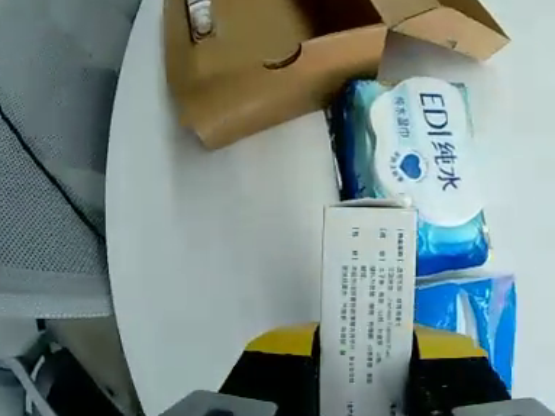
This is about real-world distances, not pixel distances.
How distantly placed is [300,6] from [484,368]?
0.35 meters

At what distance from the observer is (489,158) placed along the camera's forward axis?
0.22 m

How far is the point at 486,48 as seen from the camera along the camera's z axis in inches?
8.27

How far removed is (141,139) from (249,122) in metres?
0.12

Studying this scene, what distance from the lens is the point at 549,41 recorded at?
24.1 centimetres

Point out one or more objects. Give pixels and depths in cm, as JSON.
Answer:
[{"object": "blue wipes pack", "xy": [419, 158], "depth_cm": 16.8}, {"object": "shoe box", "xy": [277, 13], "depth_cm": 28.8}, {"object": "white carton", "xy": [365, 321], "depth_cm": 8.1}]

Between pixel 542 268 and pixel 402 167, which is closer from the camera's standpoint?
pixel 402 167

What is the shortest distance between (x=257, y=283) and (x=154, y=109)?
19.6 cm

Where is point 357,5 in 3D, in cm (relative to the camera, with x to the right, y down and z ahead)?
(5.4, -16.1, 19.9)

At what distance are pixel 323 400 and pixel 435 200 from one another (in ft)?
0.42

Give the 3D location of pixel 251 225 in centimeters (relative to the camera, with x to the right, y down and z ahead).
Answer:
(-2.1, 1.4, 24.2)

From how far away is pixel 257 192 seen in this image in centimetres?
24.7

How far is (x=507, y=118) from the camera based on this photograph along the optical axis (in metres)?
0.23

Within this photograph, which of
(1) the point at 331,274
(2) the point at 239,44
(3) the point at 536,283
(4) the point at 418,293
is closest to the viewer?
(1) the point at 331,274

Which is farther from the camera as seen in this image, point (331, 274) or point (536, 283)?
point (536, 283)

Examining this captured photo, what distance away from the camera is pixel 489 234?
210 mm

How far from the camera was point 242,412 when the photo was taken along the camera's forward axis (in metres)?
0.06

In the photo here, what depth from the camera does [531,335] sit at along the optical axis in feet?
0.60
